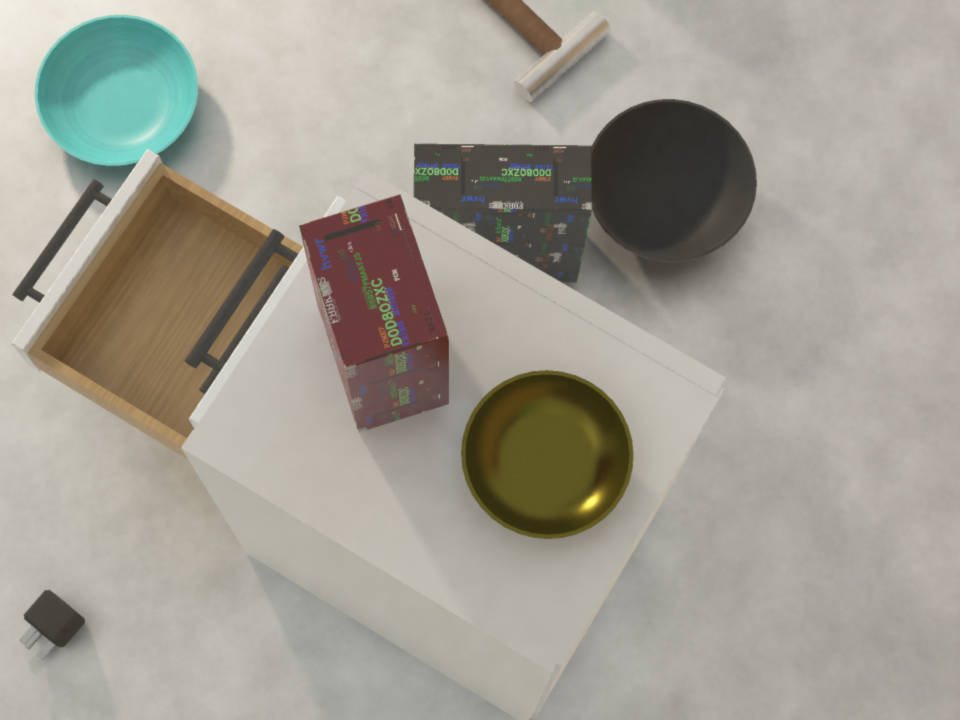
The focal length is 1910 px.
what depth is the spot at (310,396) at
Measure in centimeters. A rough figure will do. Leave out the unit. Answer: 137
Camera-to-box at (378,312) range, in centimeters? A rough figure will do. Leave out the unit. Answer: 120
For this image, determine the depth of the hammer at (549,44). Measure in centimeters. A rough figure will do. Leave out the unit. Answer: 190
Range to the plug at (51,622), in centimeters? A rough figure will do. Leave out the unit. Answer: 173
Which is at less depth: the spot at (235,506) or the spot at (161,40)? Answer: spot at (235,506)
